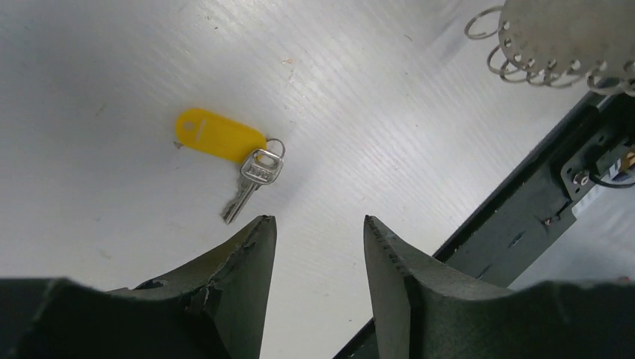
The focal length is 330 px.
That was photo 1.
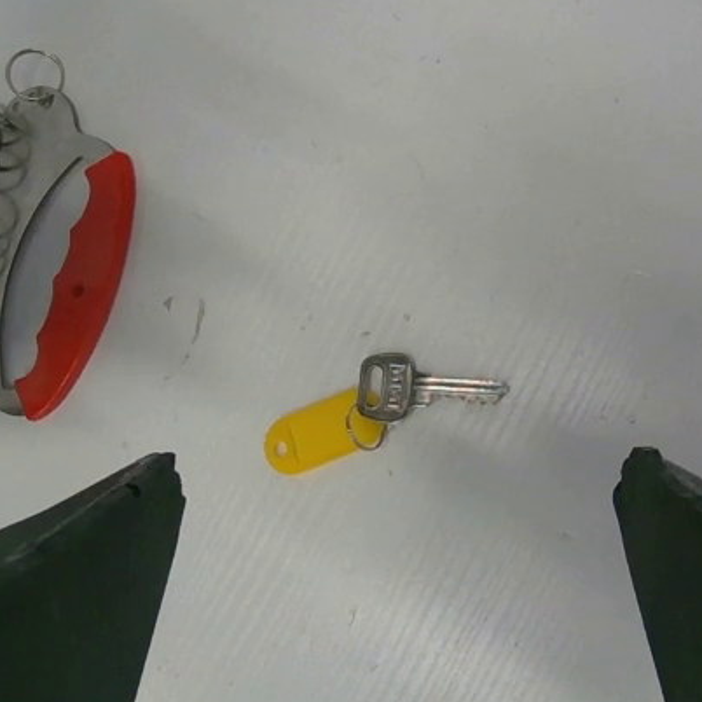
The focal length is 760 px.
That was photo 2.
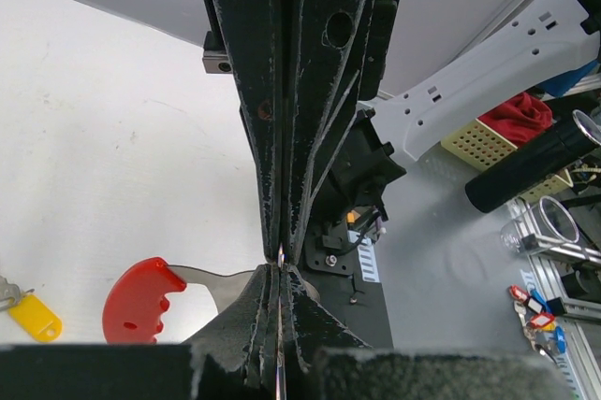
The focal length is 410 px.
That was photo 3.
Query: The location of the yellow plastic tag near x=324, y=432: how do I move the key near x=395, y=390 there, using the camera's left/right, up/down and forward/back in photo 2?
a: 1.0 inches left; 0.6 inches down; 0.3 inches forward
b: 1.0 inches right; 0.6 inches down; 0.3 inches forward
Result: a
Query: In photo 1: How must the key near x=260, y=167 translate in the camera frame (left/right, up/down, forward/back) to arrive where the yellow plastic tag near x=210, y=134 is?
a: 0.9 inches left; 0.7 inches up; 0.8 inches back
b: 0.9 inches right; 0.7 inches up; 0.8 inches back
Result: a
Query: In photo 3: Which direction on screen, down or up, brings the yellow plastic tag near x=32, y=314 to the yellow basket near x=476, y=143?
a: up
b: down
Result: a
